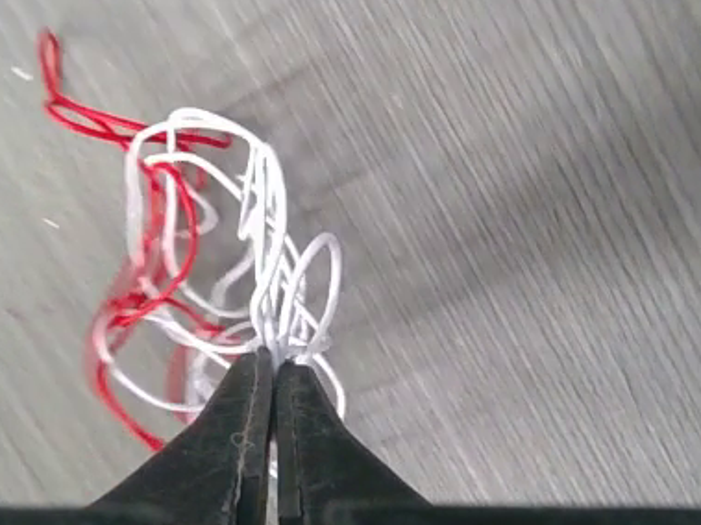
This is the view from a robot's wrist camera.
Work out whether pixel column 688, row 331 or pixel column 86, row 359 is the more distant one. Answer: Pixel column 86, row 359.
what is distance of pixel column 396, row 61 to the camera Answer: 0.213 m.
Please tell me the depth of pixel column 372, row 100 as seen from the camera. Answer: 0.219 m.
